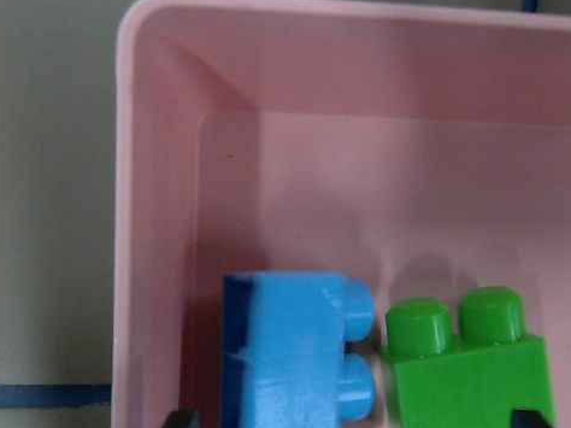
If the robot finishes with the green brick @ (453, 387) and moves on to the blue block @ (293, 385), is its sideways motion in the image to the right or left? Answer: left
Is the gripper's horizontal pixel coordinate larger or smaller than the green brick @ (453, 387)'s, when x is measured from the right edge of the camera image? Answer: larger
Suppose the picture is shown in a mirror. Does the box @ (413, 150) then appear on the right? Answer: no
